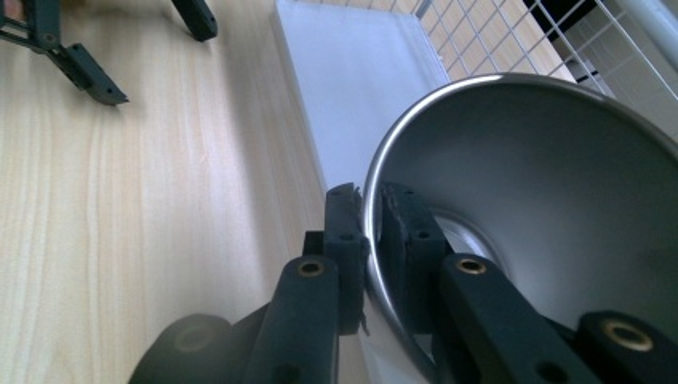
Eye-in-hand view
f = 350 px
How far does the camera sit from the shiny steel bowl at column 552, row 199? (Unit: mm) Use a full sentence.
The shiny steel bowl at column 552, row 199 lies at roughly 155 mm from the camera.
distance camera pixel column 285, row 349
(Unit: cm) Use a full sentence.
Pixel column 285, row 349 is at a depth of 5.1 cm.
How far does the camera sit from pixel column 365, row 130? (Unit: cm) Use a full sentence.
The distance between the lens and pixel column 365, row 130 is 26.6 cm.
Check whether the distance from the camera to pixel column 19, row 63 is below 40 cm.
yes
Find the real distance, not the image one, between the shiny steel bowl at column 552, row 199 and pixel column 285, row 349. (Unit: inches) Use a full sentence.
The distance of the shiny steel bowl at column 552, row 199 from pixel column 285, row 349 is about 5.9 in.
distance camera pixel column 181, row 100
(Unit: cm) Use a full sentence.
The z-distance from the camera to pixel column 181, row 100 is 24.7 cm.
